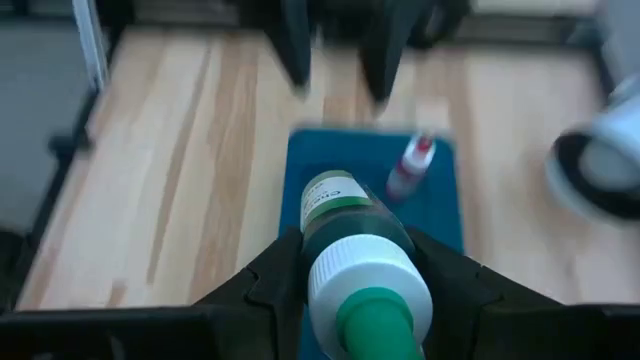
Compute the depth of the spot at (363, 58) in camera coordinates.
approximately 21.5cm

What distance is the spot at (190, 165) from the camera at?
approximately 42.2cm

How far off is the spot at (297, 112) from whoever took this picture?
approximately 45.7cm

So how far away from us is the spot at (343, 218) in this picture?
approximately 8.4cm

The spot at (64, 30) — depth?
approximately 51.0cm

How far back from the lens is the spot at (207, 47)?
approximately 50.2cm

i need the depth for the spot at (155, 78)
approximately 47.7cm

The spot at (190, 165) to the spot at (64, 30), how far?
approximately 33.6cm

